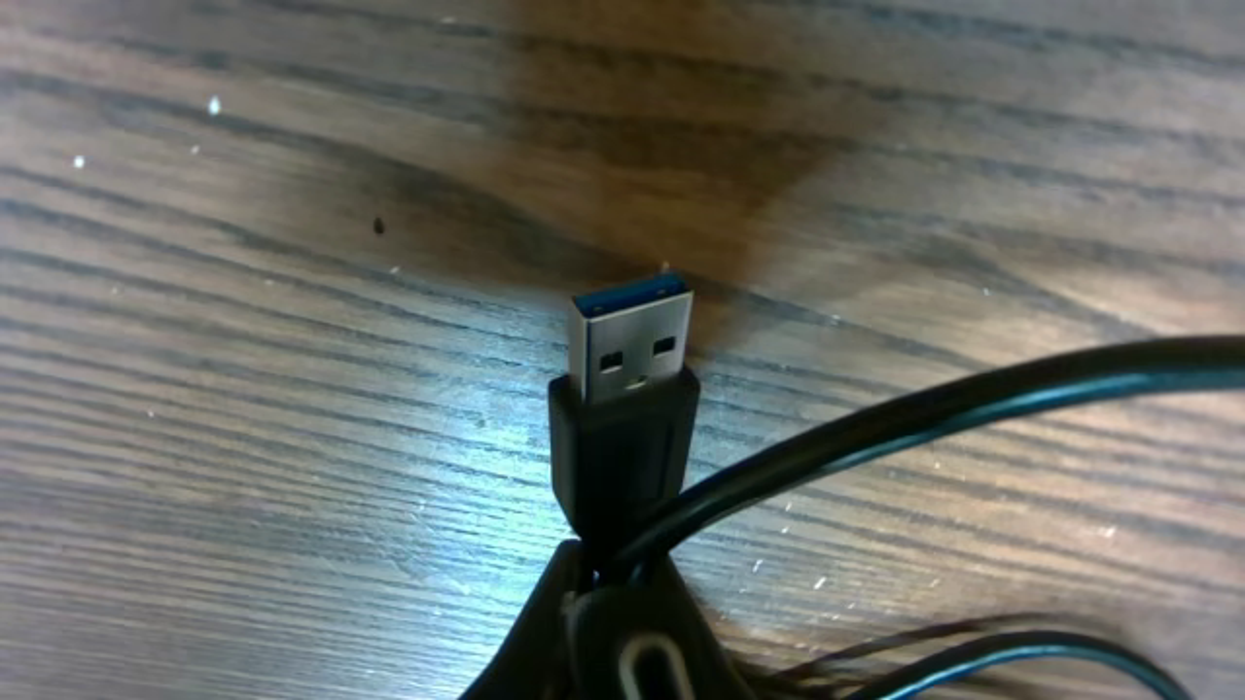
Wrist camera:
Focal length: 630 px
Q: Quick check: width of the USB plug near (631,360)? (Unit: inches) Reply in plain English.
A: Probably around 0.7 inches.
